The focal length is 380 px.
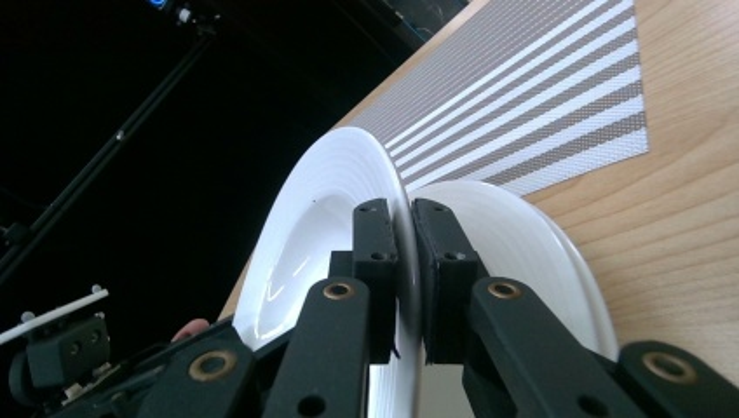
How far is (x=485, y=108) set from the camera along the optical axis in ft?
0.963

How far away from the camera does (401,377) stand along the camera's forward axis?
8.1 centimetres

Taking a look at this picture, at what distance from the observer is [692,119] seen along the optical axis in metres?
0.156

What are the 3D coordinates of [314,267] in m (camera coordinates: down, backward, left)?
(0.034, -0.221, 0.031)

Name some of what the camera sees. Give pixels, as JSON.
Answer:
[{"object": "bottom plate", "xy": [523, 253]}]

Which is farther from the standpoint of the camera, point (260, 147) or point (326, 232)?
point (260, 147)

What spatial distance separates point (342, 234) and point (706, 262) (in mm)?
149

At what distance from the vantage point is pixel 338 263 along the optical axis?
0.089 m

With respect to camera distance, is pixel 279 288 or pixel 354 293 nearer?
pixel 354 293

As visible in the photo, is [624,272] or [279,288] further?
[279,288]

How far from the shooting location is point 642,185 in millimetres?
158

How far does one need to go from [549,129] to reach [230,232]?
1336 mm

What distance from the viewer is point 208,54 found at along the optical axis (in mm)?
1375

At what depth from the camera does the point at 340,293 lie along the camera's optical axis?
0.073 metres

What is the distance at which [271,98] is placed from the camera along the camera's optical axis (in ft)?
5.037

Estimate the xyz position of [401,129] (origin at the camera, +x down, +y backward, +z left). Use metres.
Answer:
(-0.088, -0.422, -0.037)

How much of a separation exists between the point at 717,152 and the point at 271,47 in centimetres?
150.7

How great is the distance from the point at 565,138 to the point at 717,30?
7.4 cm
